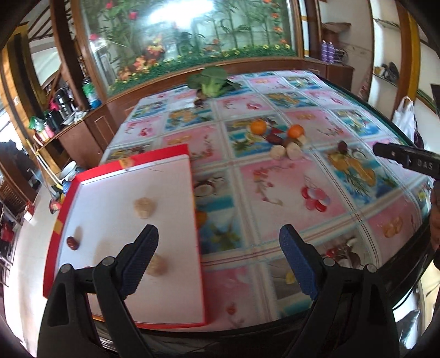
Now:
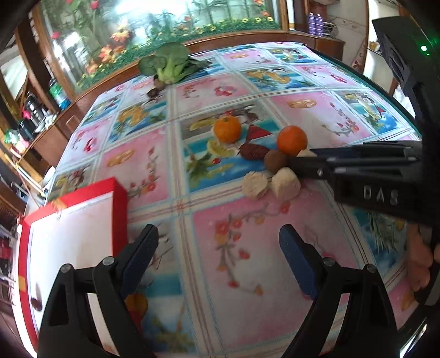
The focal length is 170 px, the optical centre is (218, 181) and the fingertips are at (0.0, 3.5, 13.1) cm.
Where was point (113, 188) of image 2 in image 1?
[185, 152]
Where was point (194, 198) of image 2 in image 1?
[240, 160]
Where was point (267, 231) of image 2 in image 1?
[282, 175]
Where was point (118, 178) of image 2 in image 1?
[188, 147]
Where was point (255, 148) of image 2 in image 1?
[275, 138]
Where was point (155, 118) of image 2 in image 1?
[204, 119]
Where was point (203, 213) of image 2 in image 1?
[245, 166]
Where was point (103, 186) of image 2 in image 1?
[175, 151]
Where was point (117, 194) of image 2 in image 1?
[187, 156]
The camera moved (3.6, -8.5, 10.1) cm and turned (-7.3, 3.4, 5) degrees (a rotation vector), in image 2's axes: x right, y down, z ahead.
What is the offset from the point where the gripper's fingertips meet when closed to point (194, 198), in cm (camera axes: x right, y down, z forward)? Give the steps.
Match in image 1: (240, 160)
Lens distortion: small
Without the rotation = (240, 160) rotated by (7.3, -3.4, -5) degrees = (227, 136)
Parallax in y = 136 - 198 = -62 px
Pixels from centre = 136 - 181 = -45 px
Depth = (focal length · move down - pixels from centre · move ahead) / parallax = (170 · (-8.5) - (-45) · 10.1) / (-62) = (-1445 - (-454.5)) / (-62) = -990.5 / (-62) = 16.0 cm
Right of the camera = (x - centre x) · depth / focal length = (194 - 218) · 16.0 / 170 = -2.3 cm
Down from the camera = (y - centre y) · depth / focal length = (198 - 181) · 16.0 / 170 = 1.6 cm
Offset = (right, down, depth) - fingertips = (-2.3, 1.6, 16.0) - (0.0, 3.5, 13.1) = (-2.3, -1.9, 2.9) cm
Is that point where the fingertips would close? no
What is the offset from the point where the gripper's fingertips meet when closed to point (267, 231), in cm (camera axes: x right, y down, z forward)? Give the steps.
Match in image 1: (282, 175)
Lens distortion: small
Without the rotation = (282, 175) rotated by (7.3, -3.4, -5) degrees = (270, 148)
Parallax in y = 148 - 231 = -83 px
Pixels from centre = 148 - 181 = -33 px
Depth = (focal length · move down - pixels from centre · move ahead) / parallax = (170 · (-8.5) - (-33) · 10.1) / (-83) = (-1445 - (-333.3)) / (-83) = -1111.7 / (-83) = 13.4 cm
Right of the camera ≈ 4.1 cm
Down from the camera ≈ 4.2 cm
Offset = (right, down, depth) - fingertips = (4.1, 4.2, 13.4) - (0.0, 3.5, 13.1) = (4.1, 0.7, 0.3) cm
Is that point where the fingertips would close? maybe
